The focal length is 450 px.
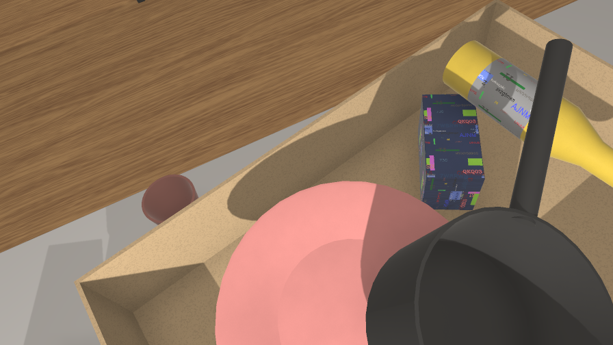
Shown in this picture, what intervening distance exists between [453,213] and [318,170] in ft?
0.585

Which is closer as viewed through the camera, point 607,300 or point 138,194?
point 607,300

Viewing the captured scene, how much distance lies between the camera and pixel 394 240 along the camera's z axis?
452mm

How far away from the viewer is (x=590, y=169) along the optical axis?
450mm

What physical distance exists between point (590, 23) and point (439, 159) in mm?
403

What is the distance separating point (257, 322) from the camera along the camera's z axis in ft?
1.326

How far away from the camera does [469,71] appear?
50.9cm

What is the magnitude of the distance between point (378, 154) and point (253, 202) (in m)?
0.190

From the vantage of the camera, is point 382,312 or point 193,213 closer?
point 382,312

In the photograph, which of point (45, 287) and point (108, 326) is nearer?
point (108, 326)

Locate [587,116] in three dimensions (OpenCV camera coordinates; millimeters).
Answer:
(353, -70, 566)

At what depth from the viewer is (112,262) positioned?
18.21 inches

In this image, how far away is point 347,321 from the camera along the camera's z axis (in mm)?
420

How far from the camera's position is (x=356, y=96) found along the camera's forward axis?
1.739 ft

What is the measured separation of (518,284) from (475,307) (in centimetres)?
5.0

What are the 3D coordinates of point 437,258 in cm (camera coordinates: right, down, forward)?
(12.3, 8.1, 42.4)

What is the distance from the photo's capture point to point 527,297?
1.378ft
